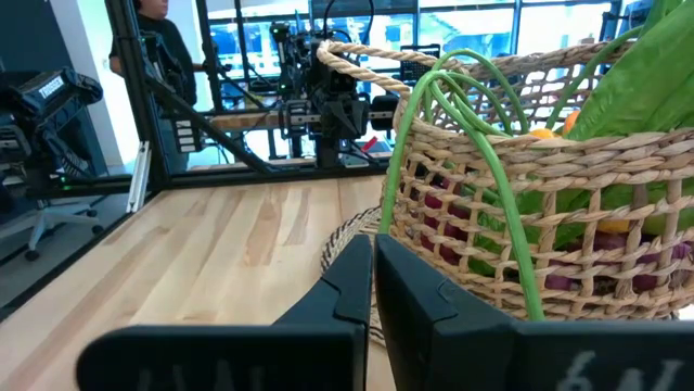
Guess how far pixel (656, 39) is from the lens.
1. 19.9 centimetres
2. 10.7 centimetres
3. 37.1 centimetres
1
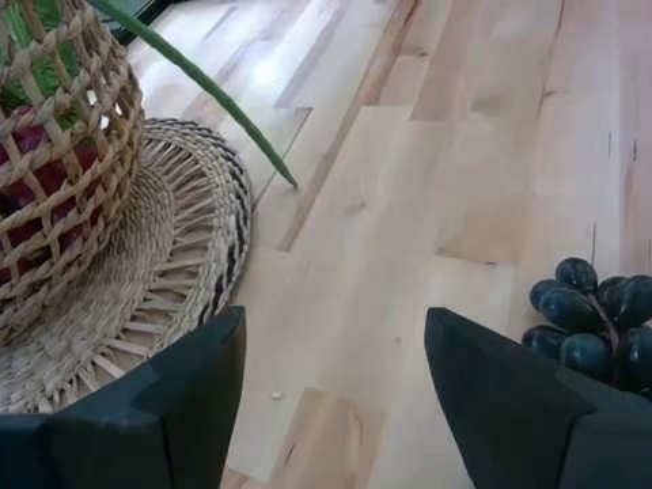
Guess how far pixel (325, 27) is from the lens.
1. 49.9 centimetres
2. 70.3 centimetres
1
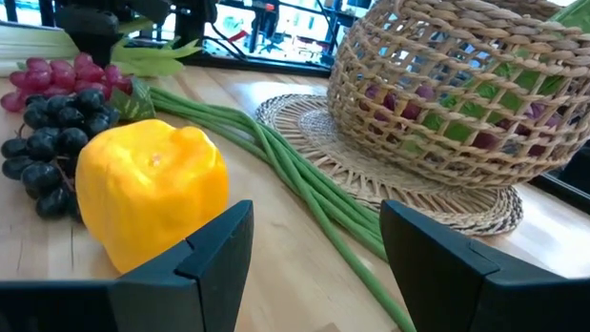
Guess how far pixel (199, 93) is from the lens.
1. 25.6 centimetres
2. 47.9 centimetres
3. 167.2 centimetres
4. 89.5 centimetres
2
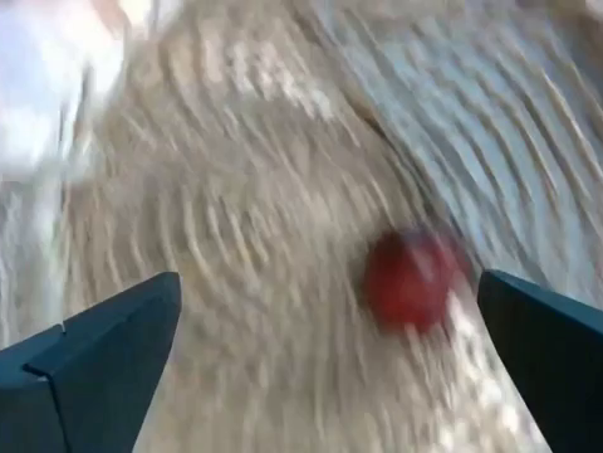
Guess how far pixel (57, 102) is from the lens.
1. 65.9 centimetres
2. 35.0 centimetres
2
